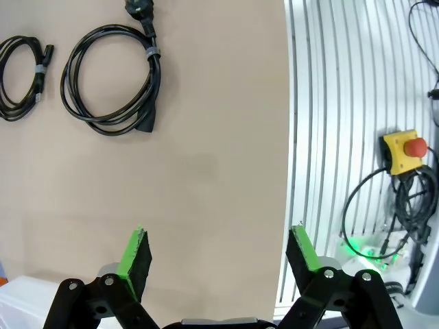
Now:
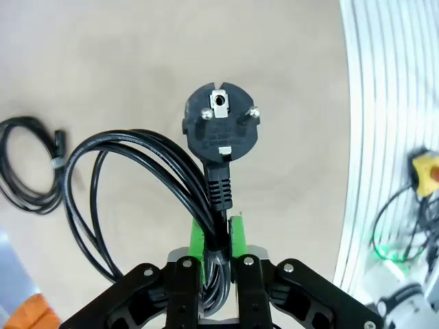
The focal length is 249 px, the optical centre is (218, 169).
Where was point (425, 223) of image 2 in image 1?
[405, 215]
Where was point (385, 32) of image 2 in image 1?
[349, 15]
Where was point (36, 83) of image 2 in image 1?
[45, 13]
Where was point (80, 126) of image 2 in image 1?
[66, 42]
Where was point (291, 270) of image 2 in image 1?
on the gripper
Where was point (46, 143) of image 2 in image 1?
[37, 54]
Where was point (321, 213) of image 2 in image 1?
[262, 138]
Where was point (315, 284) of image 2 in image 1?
on the gripper
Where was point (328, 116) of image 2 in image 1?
[266, 41]
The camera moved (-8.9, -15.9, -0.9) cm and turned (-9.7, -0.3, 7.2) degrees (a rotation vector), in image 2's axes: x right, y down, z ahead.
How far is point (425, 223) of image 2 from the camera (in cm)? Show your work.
Same point in image 1: (405, 215)
Lens distortion: too large to triangulate
Depth: about 45.5 cm
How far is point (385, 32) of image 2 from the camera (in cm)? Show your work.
Same point in image 1: (349, 15)
Lens distortion: too large to triangulate
Depth: about 34.6 cm
